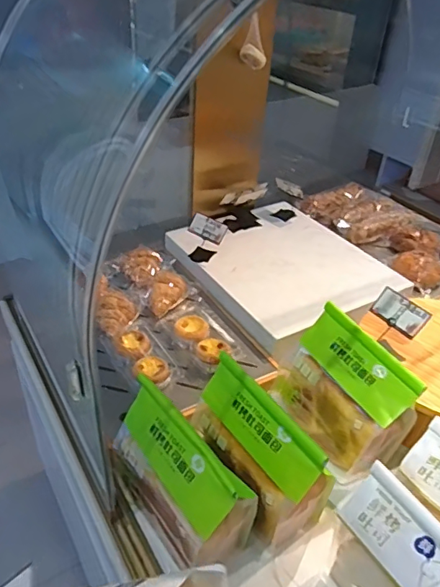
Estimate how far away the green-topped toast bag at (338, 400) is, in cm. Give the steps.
Edge pixels: (300, 337), (408, 433)
Actual span ≈ 23.5 cm
Span in pixels = √((408 - 300)² + (433 - 337)²) = 144 px
Focal length ≈ 490 px
Distance from the camera = focal length × actual span / span in pixels = 490 × 23.5 / 144 = 80.0 cm
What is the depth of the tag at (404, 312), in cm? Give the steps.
Edge pixels: (377, 298), (422, 328)
Actual span ≈ 8.7 cm
Span in pixels = √((422 - 377)² + (328 - 298)²) = 54 px
Distance from the camera = focal length × actual span / span in pixels = 490 × 8.7 / 54 = 78.9 cm
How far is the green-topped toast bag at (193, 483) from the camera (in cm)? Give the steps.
Edge pixels: (124, 415), (244, 546)
Actual span ≈ 23.8 cm
Span in pixels = √((244 - 124)² + (546 - 415)²) = 178 px
Distance from the camera = focal length × actual span / span in pixels = 490 × 23.8 / 178 = 65.5 cm
